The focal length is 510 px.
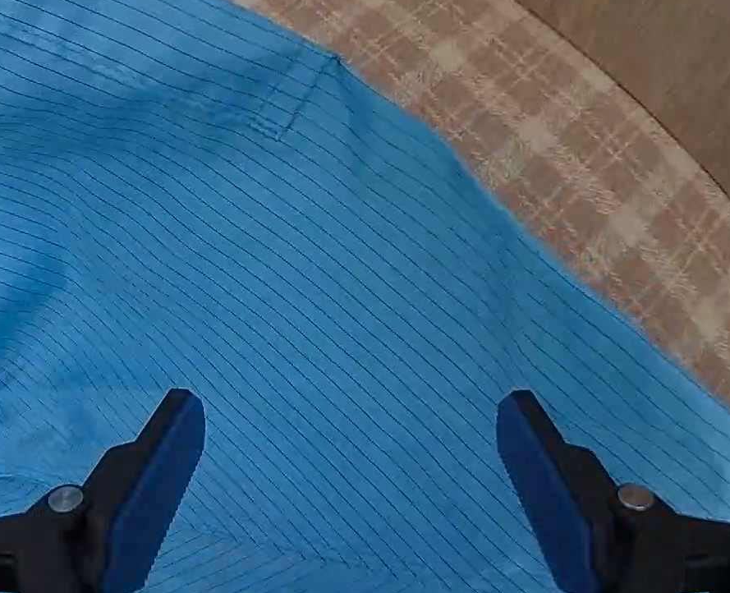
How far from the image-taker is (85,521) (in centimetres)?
6.7

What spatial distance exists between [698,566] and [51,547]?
103 millimetres

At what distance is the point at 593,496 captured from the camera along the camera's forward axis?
75mm

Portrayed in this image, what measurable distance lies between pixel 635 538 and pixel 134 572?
0.267ft

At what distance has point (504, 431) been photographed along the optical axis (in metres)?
0.109

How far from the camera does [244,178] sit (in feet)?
0.629

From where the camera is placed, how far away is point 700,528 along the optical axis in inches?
2.69

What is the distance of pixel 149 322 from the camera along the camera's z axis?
19.1cm

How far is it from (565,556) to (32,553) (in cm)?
8.6

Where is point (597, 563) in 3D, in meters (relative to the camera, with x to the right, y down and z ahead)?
(0.036, 0.041, 0.064)

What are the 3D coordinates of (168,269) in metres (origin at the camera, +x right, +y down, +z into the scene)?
(-0.078, -0.010, 0.190)

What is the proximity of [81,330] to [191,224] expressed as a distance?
0.226 feet

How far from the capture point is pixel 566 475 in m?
0.081

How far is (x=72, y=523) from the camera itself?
6.5 centimetres

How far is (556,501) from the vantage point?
0.265ft

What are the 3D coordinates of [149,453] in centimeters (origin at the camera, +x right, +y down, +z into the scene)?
(-4.0, 3.0, 8.4)

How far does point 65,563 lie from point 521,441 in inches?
3.44
